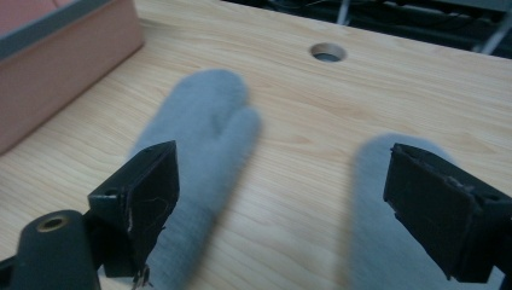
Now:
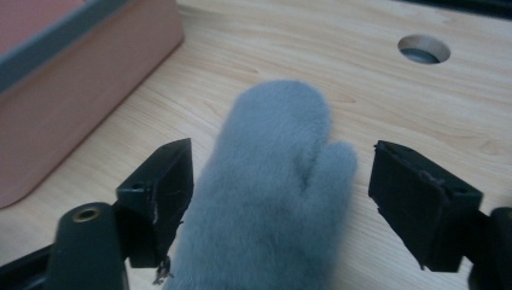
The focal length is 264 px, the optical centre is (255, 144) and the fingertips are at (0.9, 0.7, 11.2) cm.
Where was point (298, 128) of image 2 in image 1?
[218, 98]
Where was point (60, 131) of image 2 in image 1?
[36, 103]
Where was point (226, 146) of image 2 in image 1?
[164, 109]
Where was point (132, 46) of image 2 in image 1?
[99, 44]
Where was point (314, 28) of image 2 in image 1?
[249, 37]
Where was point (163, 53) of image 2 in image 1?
[125, 53]
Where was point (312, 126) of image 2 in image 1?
[229, 97]
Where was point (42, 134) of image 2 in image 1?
[22, 103]
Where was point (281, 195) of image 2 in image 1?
[199, 136]
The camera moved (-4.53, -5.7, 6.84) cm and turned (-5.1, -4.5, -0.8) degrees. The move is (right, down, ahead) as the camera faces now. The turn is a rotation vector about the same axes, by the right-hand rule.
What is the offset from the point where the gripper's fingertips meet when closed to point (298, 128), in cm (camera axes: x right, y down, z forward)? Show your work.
Match in image 1: (218, 98)
Lens distortion: small
Corrected for the turn = (218, 98) rotated by (5.1, 4.5, 0.8) degrees = (239, 73)
Shift in x = 239 - 298 = -59 px
Pixels from centre = 239 - 255 = -16 px
Depth = (focal length × move right - pixels from centre × move ahead) / shift = (264 × (-4.53) - (-16) × 6.84) / (-59) = (-1195.92 - (-109.44)) / (-59) = -1086.48 / (-59) = 18.4 cm
Right of the camera = (x - centre x) × depth / focal length = (298 - 255) × 18.4 / 264 = 3.0 cm
Down from the camera = (y - centre y) × depth / focal length = (128 - 144) × 18.4 / 264 = -1.1 cm
Offset = (right, down, depth) - fingertips = (3.0, -1.1, 18.4) - (0.9, 0.7, 11.2) = (2.1, -1.8, 7.2) cm
Would closing now pinch that exact spot? no
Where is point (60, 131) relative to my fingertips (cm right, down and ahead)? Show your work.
Match in image 1: (36, 103)
Lens distortion: small
Corrected for the turn = (36, 103) rotated by (5.1, 4.5, 0.8) degrees = (66, 79)
Shift in y = 79 - 131 = -52 px
Pixels from centre = 79 - 144 = -65 px
Depth = (focal length × move down - pixels from centre × move ahead) / shift = (264 × (-5.7) - (-65) × 6.84) / (-52) = (-1504.8 - (-444.6)) / (-52) = -1060.2 / (-52) = 20.4 cm
Right of the camera ≈ -15.2 cm
Down from the camera ≈ -1.1 cm
Offset = (right, down, depth) - fingertips = (-15.2, -1.1, 20.4) - (0.9, 0.7, 11.2) = (-16.1, -1.8, 9.2) cm
Would closing now pinch that exact spot? no
